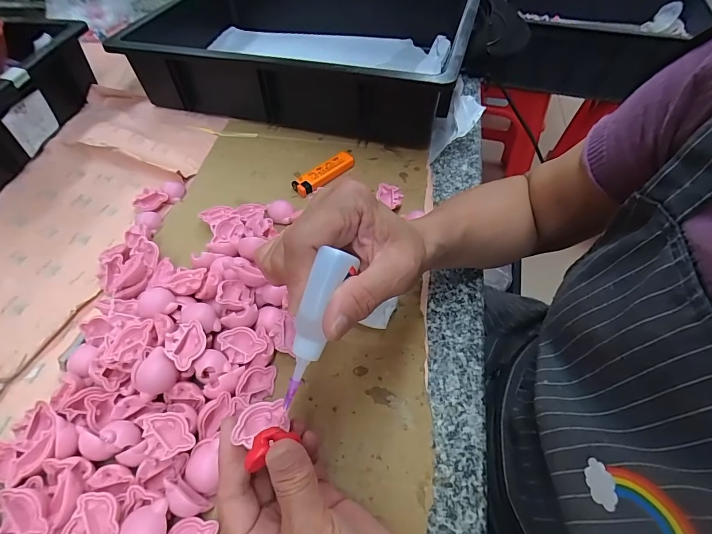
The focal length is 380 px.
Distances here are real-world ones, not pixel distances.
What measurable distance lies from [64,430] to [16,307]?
0.164 metres

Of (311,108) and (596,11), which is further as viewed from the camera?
(596,11)

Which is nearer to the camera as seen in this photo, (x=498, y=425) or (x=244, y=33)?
(x=498, y=425)

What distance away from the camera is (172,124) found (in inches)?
20.15

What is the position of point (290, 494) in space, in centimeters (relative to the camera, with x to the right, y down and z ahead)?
(-3.4, 11.7, 19.5)

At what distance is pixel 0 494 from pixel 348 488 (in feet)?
0.701

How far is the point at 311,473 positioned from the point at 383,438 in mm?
92

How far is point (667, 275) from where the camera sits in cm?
20.4

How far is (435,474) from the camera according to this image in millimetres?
271

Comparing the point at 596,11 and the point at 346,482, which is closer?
the point at 346,482

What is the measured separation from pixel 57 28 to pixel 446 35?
58.2 cm

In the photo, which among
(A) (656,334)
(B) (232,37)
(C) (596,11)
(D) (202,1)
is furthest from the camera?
(C) (596,11)

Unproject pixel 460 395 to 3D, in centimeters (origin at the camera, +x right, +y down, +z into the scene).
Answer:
(8.2, 10.2, 30.6)

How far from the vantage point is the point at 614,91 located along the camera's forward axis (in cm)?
112.5

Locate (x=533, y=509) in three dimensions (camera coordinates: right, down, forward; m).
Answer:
(0.134, 0.185, 0.294)

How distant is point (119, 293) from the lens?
33.0 centimetres

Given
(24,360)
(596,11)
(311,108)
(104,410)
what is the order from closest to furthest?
(104,410)
(24,360)
(311,108)
(596,11)

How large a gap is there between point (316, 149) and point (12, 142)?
36.0 cm

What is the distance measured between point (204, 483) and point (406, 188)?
13.79 inches

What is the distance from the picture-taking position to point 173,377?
270mm

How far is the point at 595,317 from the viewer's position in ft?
0.796

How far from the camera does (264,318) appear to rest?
324mm

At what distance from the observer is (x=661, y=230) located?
0.710 ft
